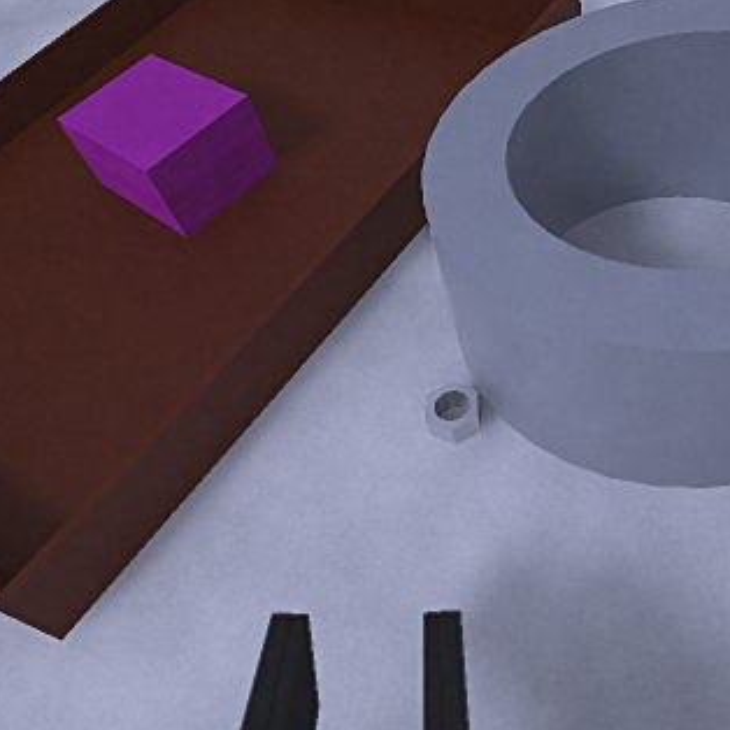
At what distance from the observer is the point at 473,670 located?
0.137 metres

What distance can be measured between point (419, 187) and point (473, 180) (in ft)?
0.200

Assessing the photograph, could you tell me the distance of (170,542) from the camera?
0.176 metres

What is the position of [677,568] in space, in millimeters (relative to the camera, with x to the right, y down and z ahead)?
(65, 42, 138)

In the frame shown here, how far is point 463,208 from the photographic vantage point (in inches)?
5.90

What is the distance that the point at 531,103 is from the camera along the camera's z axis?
0.547 ft

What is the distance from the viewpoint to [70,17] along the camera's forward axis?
39.1 cm

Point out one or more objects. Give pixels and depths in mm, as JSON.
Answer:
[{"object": "block", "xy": [170, 142], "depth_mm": 232}, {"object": "tray", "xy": [94, 303], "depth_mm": 237}, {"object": "nut", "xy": [449, 401], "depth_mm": 176}]

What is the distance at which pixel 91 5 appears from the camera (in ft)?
1.291

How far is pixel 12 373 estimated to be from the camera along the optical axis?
0.745 ft

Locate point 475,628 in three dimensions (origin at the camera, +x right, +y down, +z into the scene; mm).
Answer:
(23, 55, 142)

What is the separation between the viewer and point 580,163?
0.626 ft
